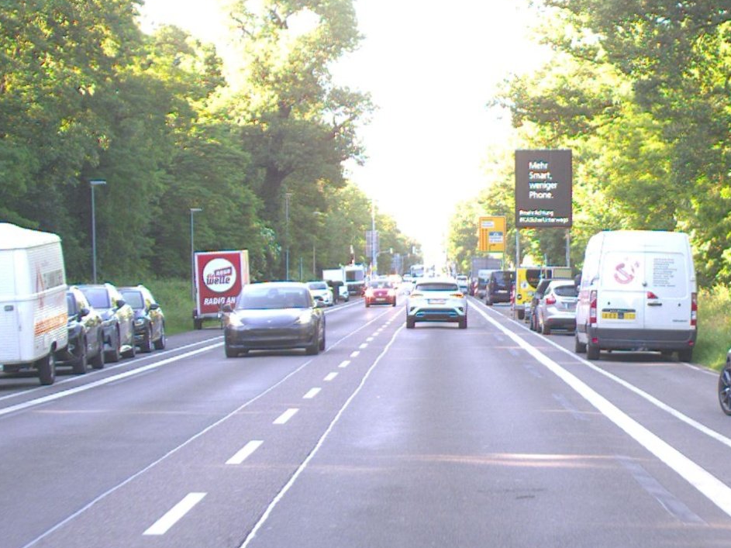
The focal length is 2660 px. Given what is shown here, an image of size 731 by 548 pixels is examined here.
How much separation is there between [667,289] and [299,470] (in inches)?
1149

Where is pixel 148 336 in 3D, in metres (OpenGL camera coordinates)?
(-4.28, -1.22, -52.78)

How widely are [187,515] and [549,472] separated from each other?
4230 millimetres

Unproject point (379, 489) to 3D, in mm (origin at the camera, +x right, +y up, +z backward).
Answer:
(100, -1513, -18776)

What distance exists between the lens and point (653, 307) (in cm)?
4889

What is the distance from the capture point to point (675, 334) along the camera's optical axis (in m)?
48.9

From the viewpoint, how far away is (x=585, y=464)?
21.2 meters

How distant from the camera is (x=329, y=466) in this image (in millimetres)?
20657

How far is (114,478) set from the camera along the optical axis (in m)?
20.0

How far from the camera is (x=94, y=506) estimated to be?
57.3 feet

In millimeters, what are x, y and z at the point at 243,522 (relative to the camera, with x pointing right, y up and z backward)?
(-735, -1491, -16104)

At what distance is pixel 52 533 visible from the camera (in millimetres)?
15653

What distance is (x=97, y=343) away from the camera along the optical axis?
1781 inches

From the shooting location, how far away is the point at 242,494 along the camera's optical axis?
59.3ft
